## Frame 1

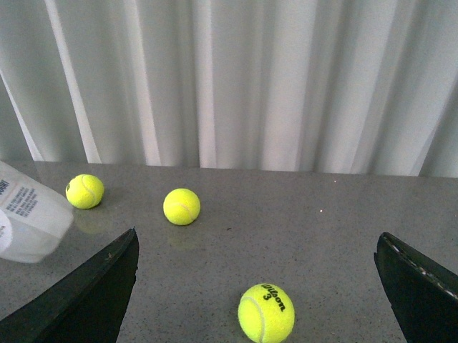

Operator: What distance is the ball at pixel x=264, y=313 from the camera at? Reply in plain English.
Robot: The camera is 12.3 inches from the ball at pixel x=264, y=313.
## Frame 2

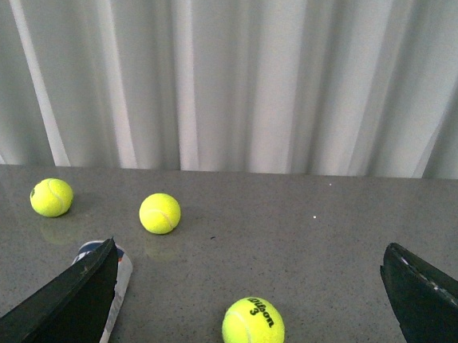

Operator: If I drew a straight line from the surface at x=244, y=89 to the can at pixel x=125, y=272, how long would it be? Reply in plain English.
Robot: approx 17.0 inches
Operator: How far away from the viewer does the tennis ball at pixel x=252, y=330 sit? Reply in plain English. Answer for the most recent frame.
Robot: Approximately 12.3 inches.
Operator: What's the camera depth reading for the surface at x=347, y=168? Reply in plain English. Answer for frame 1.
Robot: Around 28.4 inches.
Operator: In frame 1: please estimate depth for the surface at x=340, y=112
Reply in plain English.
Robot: Roughly 26.1 inches.
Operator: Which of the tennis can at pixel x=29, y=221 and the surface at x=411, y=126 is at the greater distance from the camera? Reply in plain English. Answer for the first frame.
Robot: That would be the surface at x=411, y=126.
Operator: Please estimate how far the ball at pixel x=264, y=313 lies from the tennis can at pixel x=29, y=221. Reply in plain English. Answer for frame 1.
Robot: 11.7 inches
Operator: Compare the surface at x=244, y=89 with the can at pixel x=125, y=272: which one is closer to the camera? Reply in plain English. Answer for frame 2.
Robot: The can at pixel x=125, y=272 is closer.
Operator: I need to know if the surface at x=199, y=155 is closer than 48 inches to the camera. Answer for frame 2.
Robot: yep
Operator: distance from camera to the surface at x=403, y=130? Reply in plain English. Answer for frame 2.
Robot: Approximately 27.6 inches.
